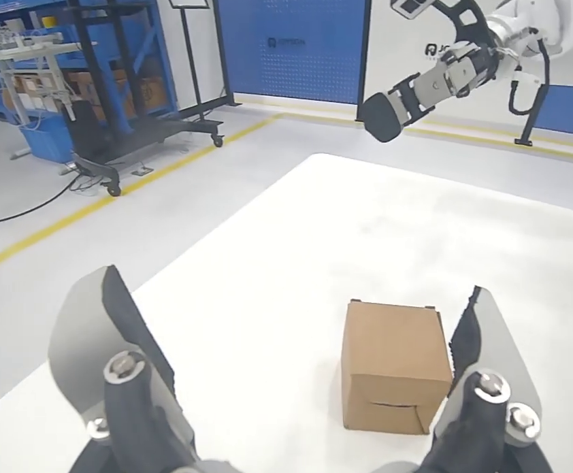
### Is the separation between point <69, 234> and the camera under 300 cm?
yep

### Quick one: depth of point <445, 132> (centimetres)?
The depth is 295.3 cm.

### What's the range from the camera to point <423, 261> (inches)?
Somewhere near 18.6 in.

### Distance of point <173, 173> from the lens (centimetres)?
Point <173, 173> sits about 234.4 cm away.

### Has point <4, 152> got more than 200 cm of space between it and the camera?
yep

